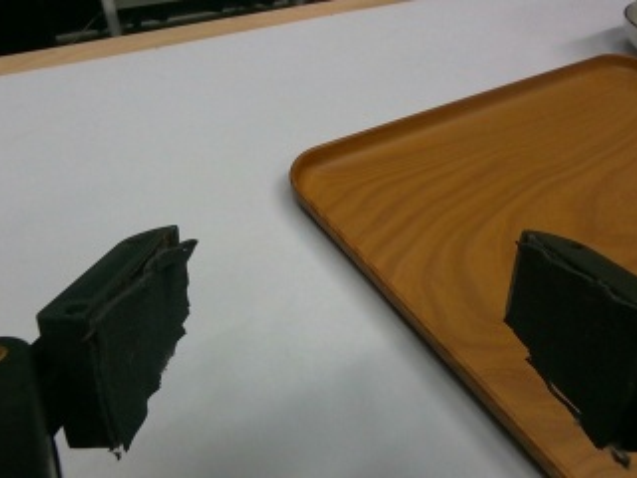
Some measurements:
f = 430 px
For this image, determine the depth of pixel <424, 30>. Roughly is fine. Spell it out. Forty-seven centimetres
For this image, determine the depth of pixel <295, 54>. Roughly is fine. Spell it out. Forty-one centimetres
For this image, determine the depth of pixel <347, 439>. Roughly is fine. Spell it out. Sixteen centimetres
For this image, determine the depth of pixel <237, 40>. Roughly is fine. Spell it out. Forty-three centimetres
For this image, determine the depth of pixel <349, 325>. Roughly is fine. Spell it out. Twenty centimetres
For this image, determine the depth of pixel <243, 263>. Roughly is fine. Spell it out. Twenty-two centimetres
